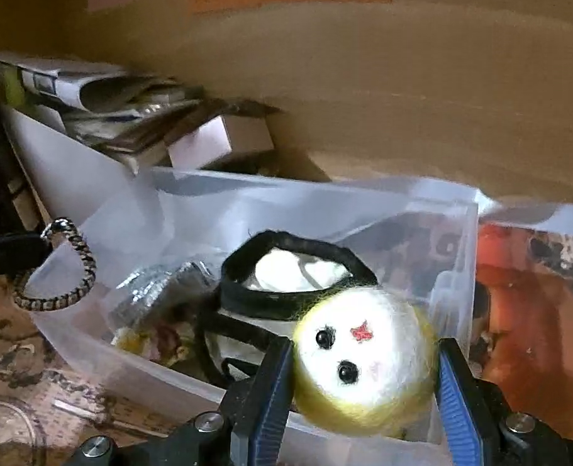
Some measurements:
How far into the scene is pixel (378, 318), counting from the camera? Give it in cm. A rough figure will do.
10 cm

Depth to pixel (367, 27), please. Give it in cm. A rough figure will do.
28 cm

Pixel (131, 77) is further than pixel (522, 283) by how much? Give it in cm. A rough figure will do.
9 cm

